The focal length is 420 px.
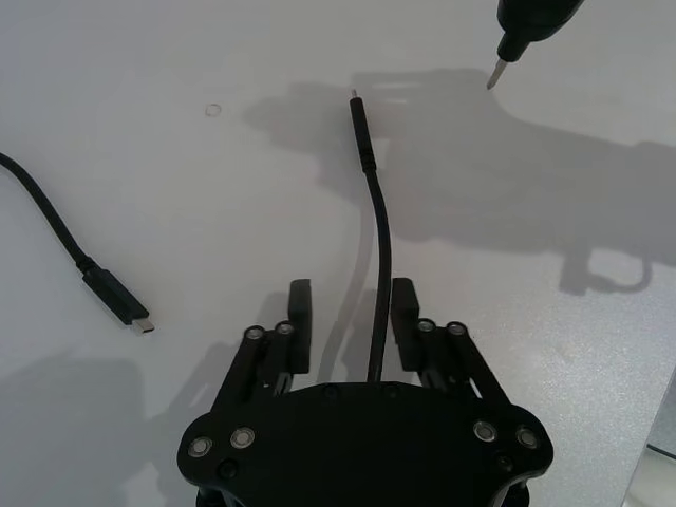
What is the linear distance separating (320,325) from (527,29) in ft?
0.450

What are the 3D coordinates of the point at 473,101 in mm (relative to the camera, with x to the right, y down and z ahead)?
(74, -83, 225)

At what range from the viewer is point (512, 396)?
0.548ft

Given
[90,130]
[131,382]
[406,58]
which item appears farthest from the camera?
[406,58]

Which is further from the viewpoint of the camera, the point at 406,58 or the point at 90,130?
the point at 406,58

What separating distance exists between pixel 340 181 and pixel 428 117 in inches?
2.47

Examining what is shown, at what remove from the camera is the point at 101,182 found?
0.176 meters

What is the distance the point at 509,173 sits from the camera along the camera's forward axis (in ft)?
0.689

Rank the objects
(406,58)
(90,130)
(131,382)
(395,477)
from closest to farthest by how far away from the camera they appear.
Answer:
(395,477) → (131,382) → (90,130) → (406,58)

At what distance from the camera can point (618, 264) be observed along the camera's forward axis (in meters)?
0.200

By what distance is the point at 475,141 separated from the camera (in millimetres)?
215

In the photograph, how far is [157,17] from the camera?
0.705 feet

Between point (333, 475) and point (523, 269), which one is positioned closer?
point (333, 475)

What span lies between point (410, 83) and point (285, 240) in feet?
0.375

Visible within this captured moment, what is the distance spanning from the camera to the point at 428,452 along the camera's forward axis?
9.7 cm

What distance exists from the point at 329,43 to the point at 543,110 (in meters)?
0.125

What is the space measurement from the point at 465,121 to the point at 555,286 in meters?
0.095

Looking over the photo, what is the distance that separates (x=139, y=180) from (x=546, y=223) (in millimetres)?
190

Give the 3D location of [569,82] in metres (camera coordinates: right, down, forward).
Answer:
(0.137, -0.102, 0.243)

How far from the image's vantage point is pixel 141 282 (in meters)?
0.163

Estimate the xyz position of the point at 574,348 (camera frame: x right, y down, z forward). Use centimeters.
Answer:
(10.3, 4.0, 18.0)

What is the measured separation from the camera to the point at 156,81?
20.0 cm

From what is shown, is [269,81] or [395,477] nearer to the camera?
[395,477]
